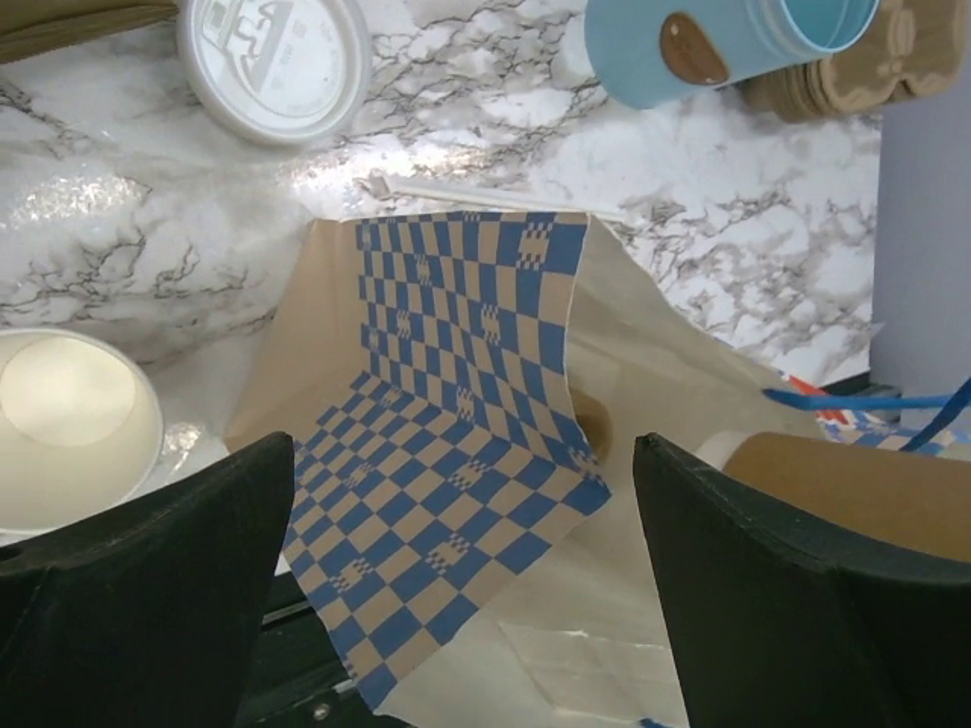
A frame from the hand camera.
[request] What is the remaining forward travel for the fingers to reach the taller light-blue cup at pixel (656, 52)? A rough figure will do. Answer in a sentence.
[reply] The gripper's remaining advance to be level with the taller light-blue cup at pixel (656, 52) is 0.33 metres.
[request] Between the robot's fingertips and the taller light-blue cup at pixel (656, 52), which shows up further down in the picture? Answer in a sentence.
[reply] In the picture, the robot's fingertips appear further down.
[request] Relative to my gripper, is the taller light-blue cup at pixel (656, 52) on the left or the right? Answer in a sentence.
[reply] With respect to the fingers, the taller light-blue cup at pixel (656, 52) is located on the right.
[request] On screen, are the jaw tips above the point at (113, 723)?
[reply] Yes.
